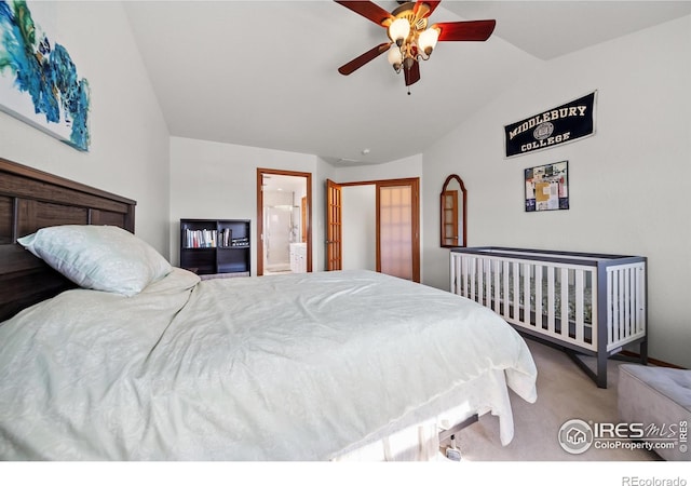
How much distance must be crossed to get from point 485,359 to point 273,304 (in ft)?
3.33

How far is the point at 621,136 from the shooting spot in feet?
6.97

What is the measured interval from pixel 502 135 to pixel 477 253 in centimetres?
158

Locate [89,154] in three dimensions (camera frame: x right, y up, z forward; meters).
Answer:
(-1.45, 0.50, 1.39)

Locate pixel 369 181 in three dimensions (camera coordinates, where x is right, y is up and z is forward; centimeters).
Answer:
(48, 120, 483)

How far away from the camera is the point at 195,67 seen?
7.70ft

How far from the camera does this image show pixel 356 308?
3.88ft

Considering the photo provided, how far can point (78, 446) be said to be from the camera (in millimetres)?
496

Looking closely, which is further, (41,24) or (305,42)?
(305,42)

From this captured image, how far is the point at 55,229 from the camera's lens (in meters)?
0.88

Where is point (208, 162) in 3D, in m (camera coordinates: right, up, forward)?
(-1.99, 1.17, 3.59)

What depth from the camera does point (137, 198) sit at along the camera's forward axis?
213 centimetres

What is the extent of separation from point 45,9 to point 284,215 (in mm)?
6857

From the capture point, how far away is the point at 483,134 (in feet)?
10.8

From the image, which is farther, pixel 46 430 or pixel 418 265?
pixel 418 265

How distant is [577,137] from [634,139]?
15.7 inches

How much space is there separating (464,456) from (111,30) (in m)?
3.25

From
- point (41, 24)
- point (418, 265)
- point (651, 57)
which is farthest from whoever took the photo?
point (418, 265)

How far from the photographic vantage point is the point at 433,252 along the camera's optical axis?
13.5ft

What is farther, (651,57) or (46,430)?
(651,57)

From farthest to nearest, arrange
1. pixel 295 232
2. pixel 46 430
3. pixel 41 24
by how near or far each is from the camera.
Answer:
pixel 295 232 > pixel 41 24 > pixel 46 430

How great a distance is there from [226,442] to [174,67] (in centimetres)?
304

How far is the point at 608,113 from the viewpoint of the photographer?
7.20ft
